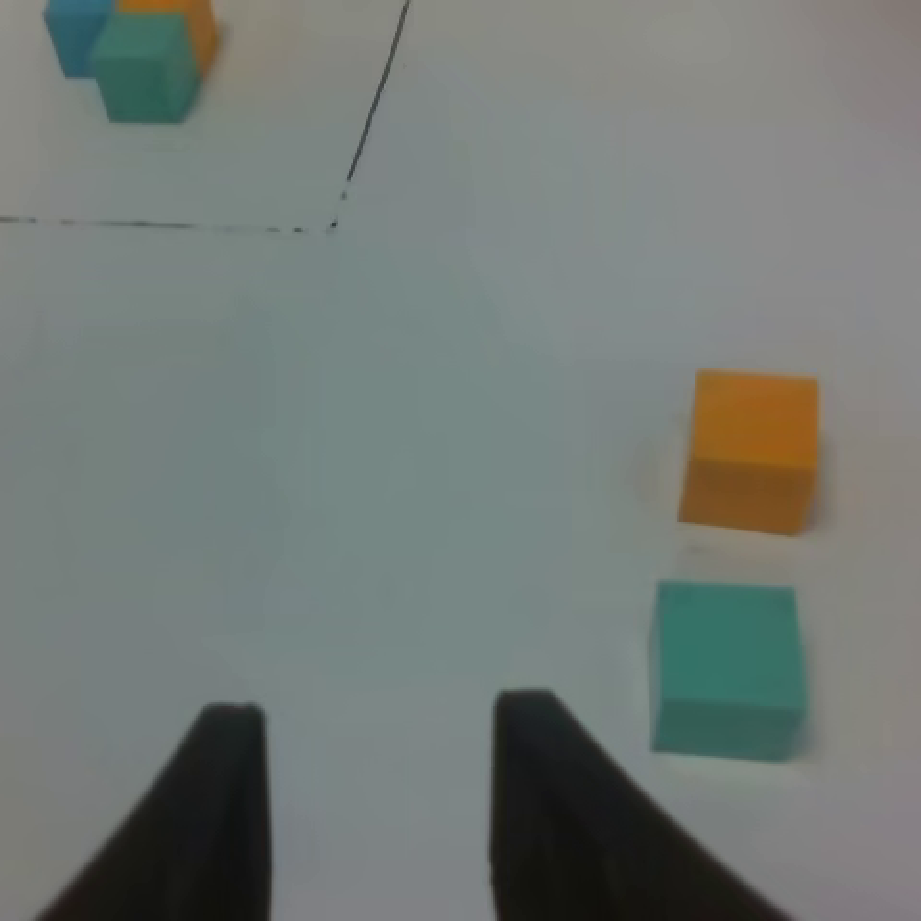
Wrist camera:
Someone sharing the camera's viewpoint is told to glance toward the teal-green cube located at (730,699). With 12 o'clock straight ahead, should they glance nearer 3 o'clock or 9 o'clock? Answer: 3 o'clock.
If the items were numbered upward starting from the bottom of the picture, which of the orange block located at (755,446) or the teal-green cube located at (730,699) gets the larger number? Answer: The orange block.
Would packing the teal-green cube located at (730,699) away shrink the tally of items left of the gripper in the camera's view? Answer: No.
If you read the image row by row starting at the bottom edge, which of the orange block located at (755,446) or the teal-green cube located at (730,699) comes up first? Answer: The teal-green cube.
